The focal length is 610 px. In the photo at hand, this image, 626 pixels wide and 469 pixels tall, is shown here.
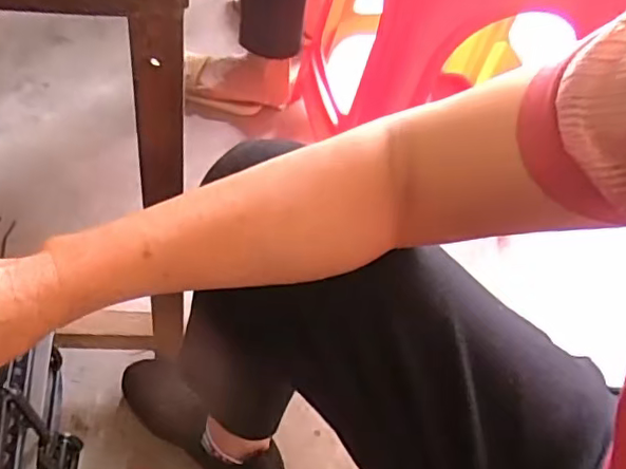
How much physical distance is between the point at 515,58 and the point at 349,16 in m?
0.314

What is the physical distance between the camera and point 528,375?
437 millimetres

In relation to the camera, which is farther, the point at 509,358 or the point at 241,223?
the point at 509,358

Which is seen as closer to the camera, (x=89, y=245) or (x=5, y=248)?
(x=89, y=245)

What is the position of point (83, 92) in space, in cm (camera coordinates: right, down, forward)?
(-43.4, -26.8, 112.6)

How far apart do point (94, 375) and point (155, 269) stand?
0.540 m

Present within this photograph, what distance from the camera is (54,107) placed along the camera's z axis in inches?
46.70

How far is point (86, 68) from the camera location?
1.143 m

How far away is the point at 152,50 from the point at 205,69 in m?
0.737

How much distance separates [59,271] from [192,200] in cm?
8.4

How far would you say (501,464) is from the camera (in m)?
0.418

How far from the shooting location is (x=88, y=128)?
1083mm

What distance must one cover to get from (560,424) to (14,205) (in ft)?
2.821

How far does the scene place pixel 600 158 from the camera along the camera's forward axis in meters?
0.274

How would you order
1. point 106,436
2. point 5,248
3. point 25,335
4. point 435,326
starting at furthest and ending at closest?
point 5,248
point 106,436
point 435,326
point 25,335

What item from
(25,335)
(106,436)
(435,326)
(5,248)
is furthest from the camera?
(5,248)

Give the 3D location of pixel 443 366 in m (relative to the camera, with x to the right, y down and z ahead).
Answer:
(0.090, 0.092, 0.435)

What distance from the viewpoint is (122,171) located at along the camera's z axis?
1056 mm

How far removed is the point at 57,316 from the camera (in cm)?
30.5

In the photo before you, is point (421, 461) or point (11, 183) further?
point (11, 183)

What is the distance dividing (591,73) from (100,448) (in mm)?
703

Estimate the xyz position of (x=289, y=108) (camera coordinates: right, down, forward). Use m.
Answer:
(-0.049, -0.242, 1.199)

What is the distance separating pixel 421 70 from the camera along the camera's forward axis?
32.98 inches
